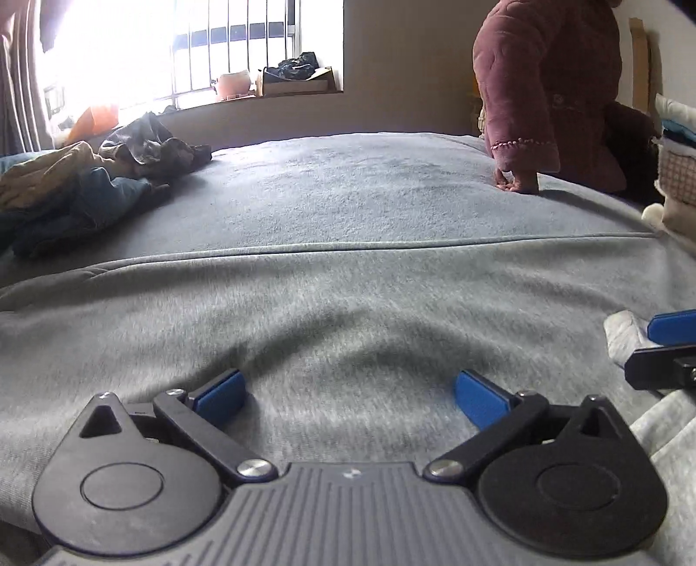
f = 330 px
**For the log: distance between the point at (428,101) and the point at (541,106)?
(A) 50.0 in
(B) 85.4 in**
(A)

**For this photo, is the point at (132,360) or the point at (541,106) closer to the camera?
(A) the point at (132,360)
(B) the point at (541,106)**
(A)

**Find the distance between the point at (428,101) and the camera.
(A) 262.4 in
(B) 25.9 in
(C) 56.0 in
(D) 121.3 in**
(C)

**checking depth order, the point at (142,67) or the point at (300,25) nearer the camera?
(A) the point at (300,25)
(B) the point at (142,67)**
(B)

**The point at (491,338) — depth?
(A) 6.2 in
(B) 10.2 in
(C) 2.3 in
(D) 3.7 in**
(A)

